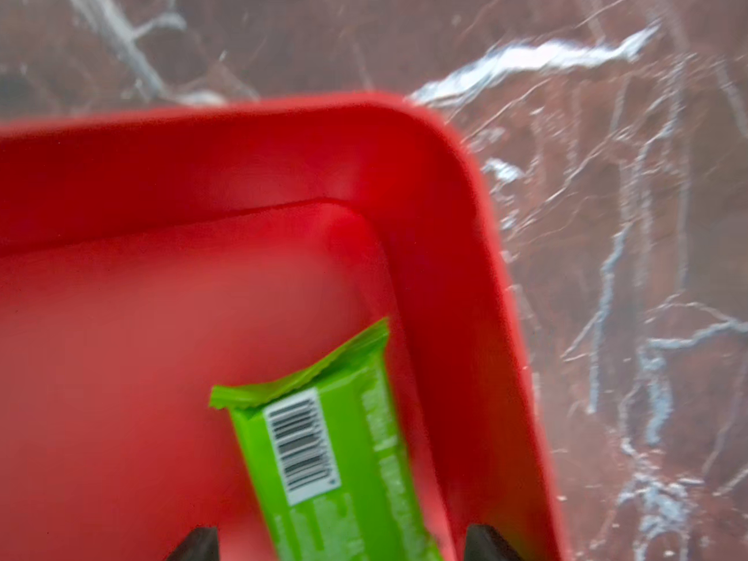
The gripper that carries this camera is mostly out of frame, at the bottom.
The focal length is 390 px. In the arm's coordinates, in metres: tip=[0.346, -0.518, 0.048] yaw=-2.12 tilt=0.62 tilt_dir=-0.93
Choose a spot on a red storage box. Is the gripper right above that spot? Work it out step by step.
Red storage box: pixel (36, 279)
Spot straight below the gripper: (330, 524)
Offset right in the image ≈ -0.079 m
Offset up in the image ≈ 0.062 m
Image right, in the arm's axes = (cos(yaw), sin(yaw)) = (cos(-2.12), sin(-2.12)) = (-0.522, -0.853)
Image up, in the arm's axes = (-sin(yaw), cos(yaw)) = (0.853, -0.522)
Move = offset right × image right + offset up × image up = -0.079 × (-0.522, -0.853) + 0.062 × (0.853, -0.522) = (0.094, 0.035) m
Target = tip + move = (0.346, -0.518) + (0.094, 0.035) = (0.440, -0.483) m
Length of the move = √(0.094² + 0.035²) = 0.100 m
Lined up (within 0.02 m)? 0.100 ≥ 0.02, so no
